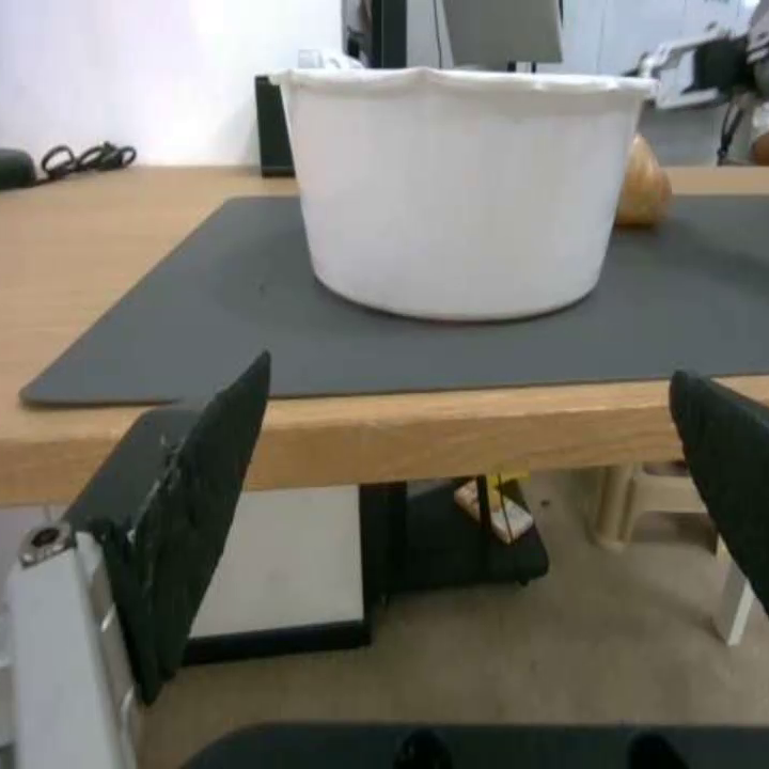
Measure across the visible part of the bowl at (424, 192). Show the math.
True size ~ 18.5 cm
Edge pixels: (298, 187), (617, 202)
Size in the image = sqrt((617 - 298)**2 + (202 - 187)**2) = 319 px
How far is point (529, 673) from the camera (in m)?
1.077
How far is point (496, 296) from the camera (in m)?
0.285
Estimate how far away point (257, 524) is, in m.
1.005
